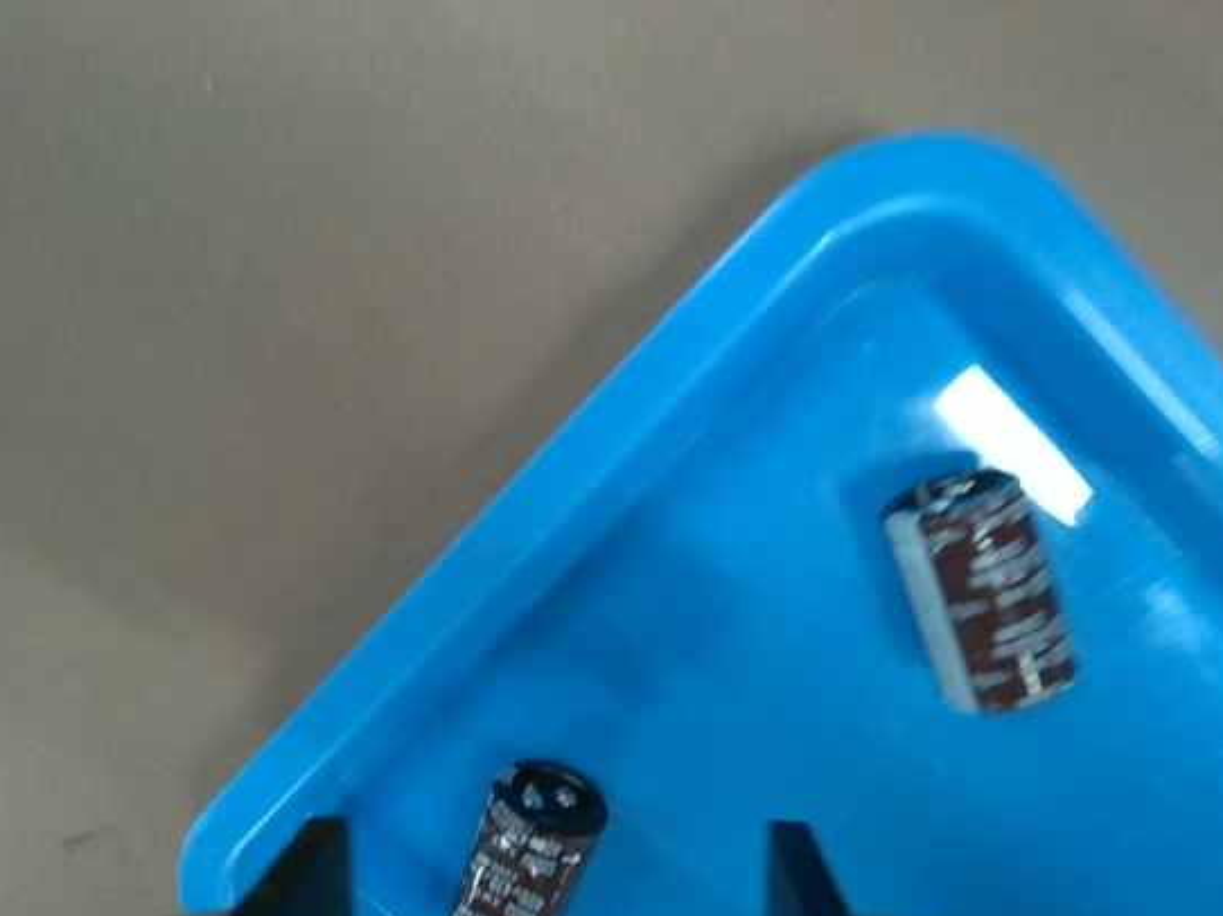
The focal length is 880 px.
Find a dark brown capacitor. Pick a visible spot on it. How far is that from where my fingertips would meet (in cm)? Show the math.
Where the fingertips would meet: pixel (556, 881), depth ~ 16.4 cm
Dark brown capacitor: pixel (542, 822), depth ~ 20.6 cm
Ahead = object depth - fingertip depth = 20.6 - 16.4 = 4.2 cm
Right of the fingertips ~ -0.6 cm
Down from the fingertips ~ 0.2 cm
Total distance = sqrt(ahead**2 + right**2 + down**2) = sqrt(4.2**2 + (-0.6)**2 + 0.2**2) = 4.2 cm
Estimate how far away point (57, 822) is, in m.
0.255
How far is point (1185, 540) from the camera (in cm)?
19.0
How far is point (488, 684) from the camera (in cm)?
22.2
